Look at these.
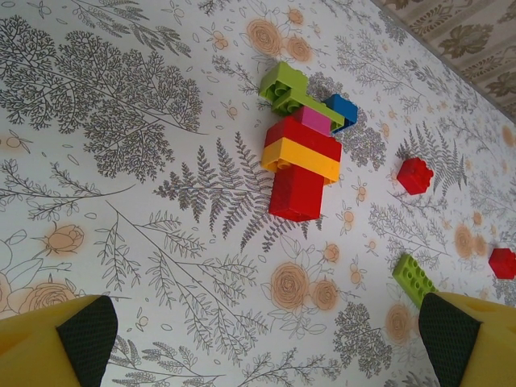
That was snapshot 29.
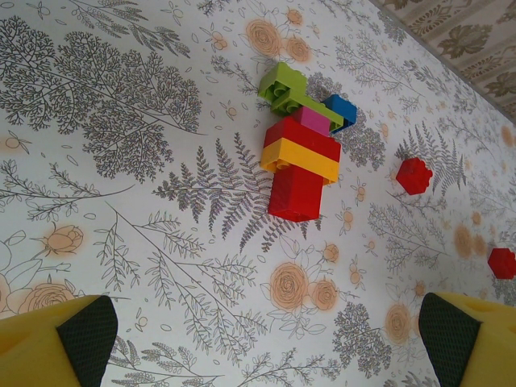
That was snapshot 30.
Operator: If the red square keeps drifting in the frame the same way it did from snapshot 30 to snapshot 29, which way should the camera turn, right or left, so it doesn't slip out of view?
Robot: right
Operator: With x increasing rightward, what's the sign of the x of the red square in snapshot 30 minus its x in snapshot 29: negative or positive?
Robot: negative
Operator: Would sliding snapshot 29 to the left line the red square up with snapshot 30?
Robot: yes
